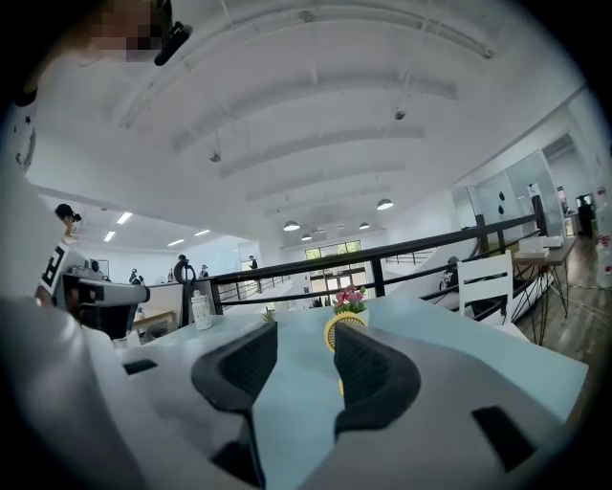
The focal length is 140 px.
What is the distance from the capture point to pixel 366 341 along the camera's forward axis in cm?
7.4

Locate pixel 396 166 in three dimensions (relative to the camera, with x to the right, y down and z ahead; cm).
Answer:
(301.5, -276.7, 393.3)

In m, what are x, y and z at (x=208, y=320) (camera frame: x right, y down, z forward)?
(-0.480, 0.352, 0.597)

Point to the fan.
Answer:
[332, 332]

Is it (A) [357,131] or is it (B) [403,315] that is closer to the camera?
(B) [403,315]

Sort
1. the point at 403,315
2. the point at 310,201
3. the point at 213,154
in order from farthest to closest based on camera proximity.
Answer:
the point at 310,201
the point at 213,154
the point at 403,315

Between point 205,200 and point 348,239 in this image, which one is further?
point 348,239

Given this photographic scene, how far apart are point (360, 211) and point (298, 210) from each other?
2729 mm

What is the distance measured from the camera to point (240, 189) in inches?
156.00

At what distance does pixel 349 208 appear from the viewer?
235.41 inches

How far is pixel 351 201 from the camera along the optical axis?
18.896 feet

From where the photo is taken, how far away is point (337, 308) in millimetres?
424

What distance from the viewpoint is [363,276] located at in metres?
6.996

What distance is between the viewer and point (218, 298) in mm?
1014

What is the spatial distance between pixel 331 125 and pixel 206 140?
2.551m

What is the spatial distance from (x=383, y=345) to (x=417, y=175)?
5529mm

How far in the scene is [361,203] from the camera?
5.798 meters

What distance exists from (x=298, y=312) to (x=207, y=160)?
11.698 feet
